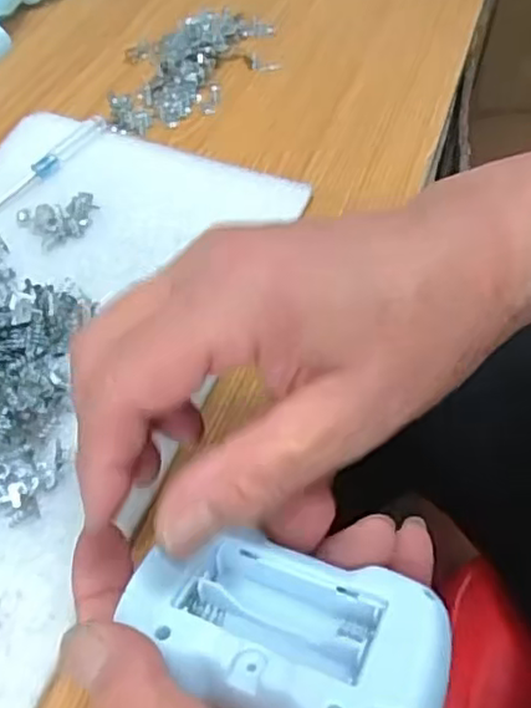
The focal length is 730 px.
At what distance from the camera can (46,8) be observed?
1.778 ft

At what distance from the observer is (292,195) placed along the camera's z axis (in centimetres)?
39.4

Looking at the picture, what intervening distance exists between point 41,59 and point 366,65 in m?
0.234

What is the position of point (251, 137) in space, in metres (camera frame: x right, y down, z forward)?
(-0.009, -0.136, 0.447)

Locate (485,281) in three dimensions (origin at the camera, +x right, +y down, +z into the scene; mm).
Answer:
(62, -21, 211)

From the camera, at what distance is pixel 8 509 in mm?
273

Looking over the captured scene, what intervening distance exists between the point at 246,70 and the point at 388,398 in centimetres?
35.3

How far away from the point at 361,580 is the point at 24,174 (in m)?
0.293

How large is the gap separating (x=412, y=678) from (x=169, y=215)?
0.257 metres

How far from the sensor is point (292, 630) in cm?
21.0

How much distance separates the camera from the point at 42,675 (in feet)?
0.802

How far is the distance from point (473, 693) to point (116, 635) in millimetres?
374

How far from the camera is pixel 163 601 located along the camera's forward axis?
0.672ft

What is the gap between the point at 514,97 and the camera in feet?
3.829

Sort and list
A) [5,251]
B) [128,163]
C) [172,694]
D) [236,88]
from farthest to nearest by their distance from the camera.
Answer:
[236,88] → [128,163] → [5,251] → [172,694]

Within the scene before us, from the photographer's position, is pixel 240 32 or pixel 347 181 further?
pixel 240 32

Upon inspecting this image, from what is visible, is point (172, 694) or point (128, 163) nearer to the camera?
point (172, 694)

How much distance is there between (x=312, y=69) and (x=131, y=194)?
0.195 meters

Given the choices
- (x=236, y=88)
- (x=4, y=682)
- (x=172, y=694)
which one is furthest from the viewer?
(x=236, y=88)

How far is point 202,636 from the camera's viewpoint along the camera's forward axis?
0.197 metres

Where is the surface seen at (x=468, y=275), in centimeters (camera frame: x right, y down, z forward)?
(5.6, -2.3, 20.9)

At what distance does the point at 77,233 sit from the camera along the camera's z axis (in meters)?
0.372

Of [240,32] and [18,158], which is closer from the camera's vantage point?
[18,158]
